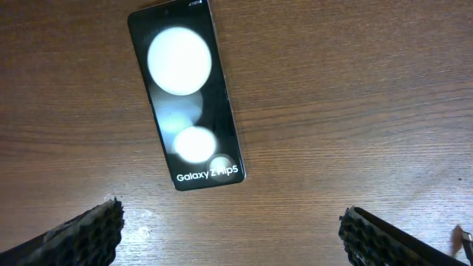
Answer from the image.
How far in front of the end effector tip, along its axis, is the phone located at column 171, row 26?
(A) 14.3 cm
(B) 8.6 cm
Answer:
A
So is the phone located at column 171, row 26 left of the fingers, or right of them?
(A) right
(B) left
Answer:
B
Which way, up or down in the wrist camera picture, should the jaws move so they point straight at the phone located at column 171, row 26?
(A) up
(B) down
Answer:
A
